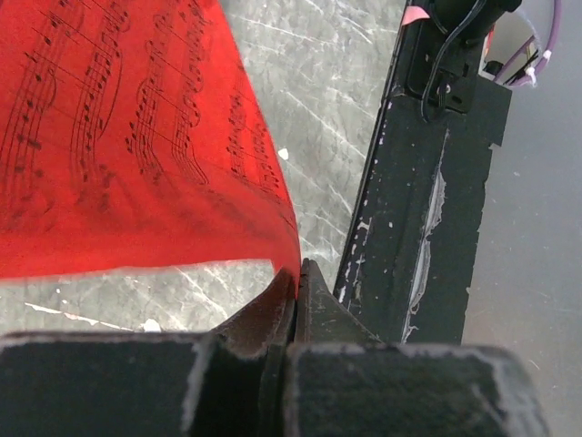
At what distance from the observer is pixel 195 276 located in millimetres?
315

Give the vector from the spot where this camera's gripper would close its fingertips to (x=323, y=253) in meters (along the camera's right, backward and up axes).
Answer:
(0.023, -0.185, -0.011)

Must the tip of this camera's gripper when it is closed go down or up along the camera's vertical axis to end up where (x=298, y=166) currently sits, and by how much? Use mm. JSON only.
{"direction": "up", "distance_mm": 64}

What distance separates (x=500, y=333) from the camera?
1.121ft

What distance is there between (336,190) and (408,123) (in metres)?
0.099

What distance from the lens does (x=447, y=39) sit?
37.4 cm

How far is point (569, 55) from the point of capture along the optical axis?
41.4 cm

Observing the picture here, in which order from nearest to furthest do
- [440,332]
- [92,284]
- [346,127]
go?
[92,284]
[440,332]
[346,127]

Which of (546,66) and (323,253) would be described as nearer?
(323,253)

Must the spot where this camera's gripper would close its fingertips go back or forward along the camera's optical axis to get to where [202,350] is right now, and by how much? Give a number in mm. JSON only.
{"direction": "back", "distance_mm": 115}

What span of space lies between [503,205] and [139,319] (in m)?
0.338

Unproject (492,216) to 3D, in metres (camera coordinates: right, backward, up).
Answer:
(0.193, -0.362, 0.002)

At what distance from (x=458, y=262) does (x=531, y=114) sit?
0.184m

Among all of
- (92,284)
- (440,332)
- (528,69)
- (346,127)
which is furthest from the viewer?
(528,69)

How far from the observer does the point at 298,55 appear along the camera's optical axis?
365mm

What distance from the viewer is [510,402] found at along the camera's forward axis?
29 millimetres

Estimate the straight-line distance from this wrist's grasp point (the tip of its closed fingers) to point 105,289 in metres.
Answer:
0.214

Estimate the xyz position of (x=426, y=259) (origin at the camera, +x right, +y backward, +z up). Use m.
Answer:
(0.122, -0.342, -0.036)

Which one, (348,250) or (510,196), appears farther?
(510,196)

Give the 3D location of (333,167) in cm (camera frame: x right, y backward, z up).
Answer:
(3.8, -35.0, 4.5)

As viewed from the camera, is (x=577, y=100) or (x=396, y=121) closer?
(x=396, y=121)

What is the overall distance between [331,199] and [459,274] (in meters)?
0.135

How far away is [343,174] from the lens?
350 mm

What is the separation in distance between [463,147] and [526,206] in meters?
0.087

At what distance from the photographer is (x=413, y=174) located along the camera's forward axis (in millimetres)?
359

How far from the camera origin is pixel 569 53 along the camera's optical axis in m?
0.415

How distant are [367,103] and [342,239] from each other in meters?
0.133
